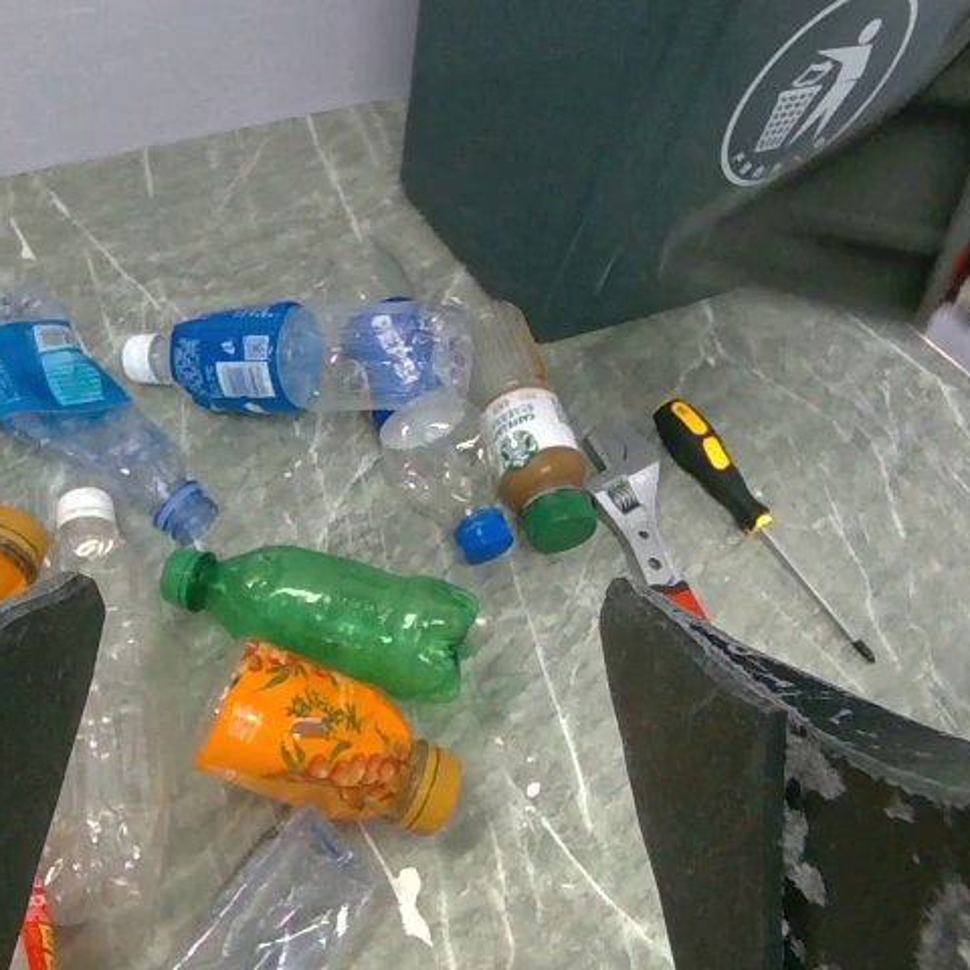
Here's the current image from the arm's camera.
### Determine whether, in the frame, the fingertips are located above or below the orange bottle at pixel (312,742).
above

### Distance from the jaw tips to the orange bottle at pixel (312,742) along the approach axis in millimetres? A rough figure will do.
68 millimeters

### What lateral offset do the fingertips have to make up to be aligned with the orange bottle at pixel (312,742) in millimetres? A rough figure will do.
left: 25 millimeters

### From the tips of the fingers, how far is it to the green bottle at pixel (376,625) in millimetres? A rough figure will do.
266 millimeters

